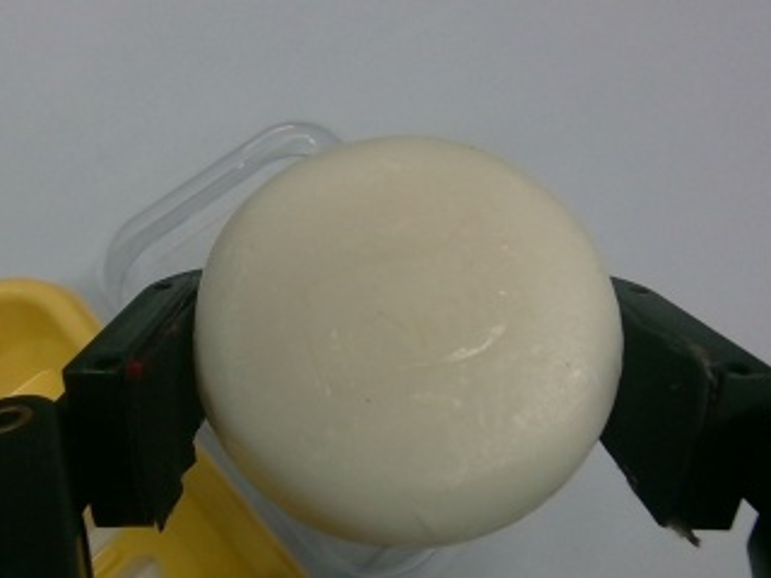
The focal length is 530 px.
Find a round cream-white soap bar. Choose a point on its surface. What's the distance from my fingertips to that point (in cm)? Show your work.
Where the fingertips would meet: at (389, 324), depth ≈ 11.4 cm
Round cream-white soap bar: at (410, 323), depth ≈ 7.2 cm
Ahead = object depth - fingertip depth = 7.2 - 11.4 = -4.2 cm
Right of the fingertips ≈ -0.1 cm
Down from the fingertips ≈ -0.3 cm
Straight-line distance = sqrt(ahead^2 + right^2 + down^2) = sqrt((-4.2)^2 + (-0.1)^2 + (-0.3)^2) = 4.2 cm
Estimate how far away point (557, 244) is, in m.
0.077
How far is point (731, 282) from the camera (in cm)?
18.3
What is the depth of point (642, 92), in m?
0.219
